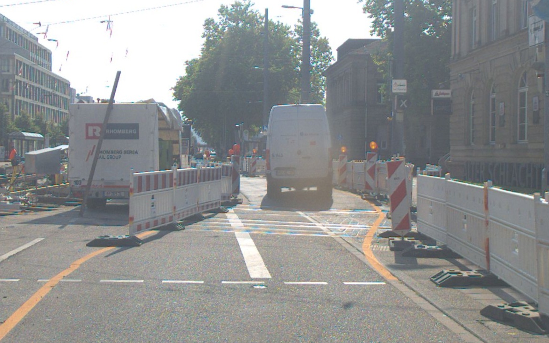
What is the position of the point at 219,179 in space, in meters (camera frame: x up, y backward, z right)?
(-0.17, -17.71, -1.28)

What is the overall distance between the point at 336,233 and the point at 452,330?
697cm

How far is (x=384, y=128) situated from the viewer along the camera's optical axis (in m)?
69.3

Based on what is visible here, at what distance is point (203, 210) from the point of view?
16378 mm

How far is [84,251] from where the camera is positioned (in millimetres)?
11055

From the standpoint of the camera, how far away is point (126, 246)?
1151cm

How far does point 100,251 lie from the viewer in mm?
10986

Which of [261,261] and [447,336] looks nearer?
[447,336]

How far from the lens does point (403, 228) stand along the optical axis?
11.9 metres

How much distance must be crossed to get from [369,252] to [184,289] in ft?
12.1

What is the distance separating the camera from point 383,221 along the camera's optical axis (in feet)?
52.0

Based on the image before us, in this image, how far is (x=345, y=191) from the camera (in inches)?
1003

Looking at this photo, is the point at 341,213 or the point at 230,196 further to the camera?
the point at 230,196

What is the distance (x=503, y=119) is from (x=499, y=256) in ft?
83.2

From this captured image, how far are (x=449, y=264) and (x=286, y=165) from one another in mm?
11936

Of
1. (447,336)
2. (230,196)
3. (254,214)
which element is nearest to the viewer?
(447,336)

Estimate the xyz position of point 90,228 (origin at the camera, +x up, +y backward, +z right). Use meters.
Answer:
(-1.02, -14.03, -3.43)

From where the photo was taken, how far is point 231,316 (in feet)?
22.8

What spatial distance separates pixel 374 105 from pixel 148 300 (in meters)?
62.4

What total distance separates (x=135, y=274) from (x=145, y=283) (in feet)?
1.83

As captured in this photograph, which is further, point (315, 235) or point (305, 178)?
point (305, 178)

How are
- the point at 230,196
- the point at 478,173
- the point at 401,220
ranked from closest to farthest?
the point at 401,220 < the point at 230,196 < the point at 478,173

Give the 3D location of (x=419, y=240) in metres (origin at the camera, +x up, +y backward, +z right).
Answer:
(-1.00, -11.79, 2.20)
